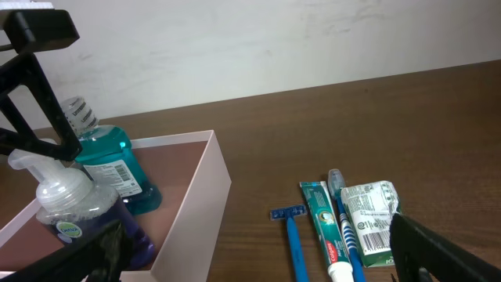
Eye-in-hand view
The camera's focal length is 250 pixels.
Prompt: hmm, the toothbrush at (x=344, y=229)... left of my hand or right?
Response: The lateral correction needed for the toothbrush at (x=344, y=229) is to the right.

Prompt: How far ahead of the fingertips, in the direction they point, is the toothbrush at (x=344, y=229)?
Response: In the pointing direction, the distance still to close between the jaws and the toothbrush at (x=344, y=229) is 125mm.

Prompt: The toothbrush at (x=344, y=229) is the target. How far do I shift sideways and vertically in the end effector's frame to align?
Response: The in-plane displacement from the gripper axis to the toothbrush at (x=344, y=229) amounts to 98mm to the right and 119mm down.

